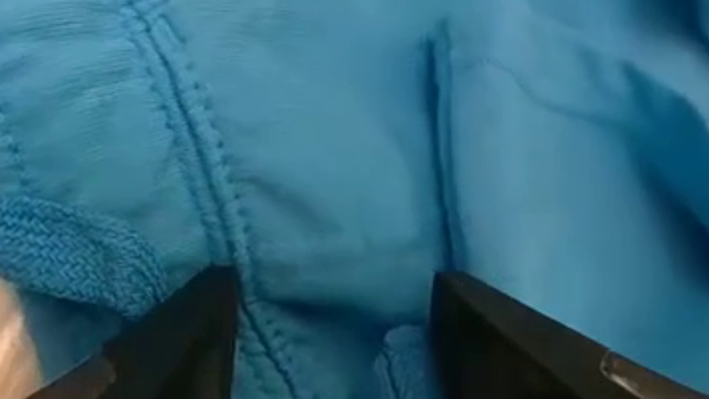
The drawstring at (16, 233) — depth? In meters, please. No need to be exact.
Answer: About 0.09 m.
The spot at (308, 86) — depth? In meters, please. No need to be exact.
Answer: About 0.13 m.
The spot at (412, 280) — depth? In meters, please. No need to be exact.
Answer: About 0.13 m.
The spot at (8, 132) — depth? In meters, please. No need to be exact.
Answer: About 0.10 m.
The spot at (529, 40) — depth? In meters, please. No need to be exact.
Answer: About 0.15 m.
The spot at (424, 332) — depth? In meters, please. No need to be exact.
Answer: About 0.12 m.
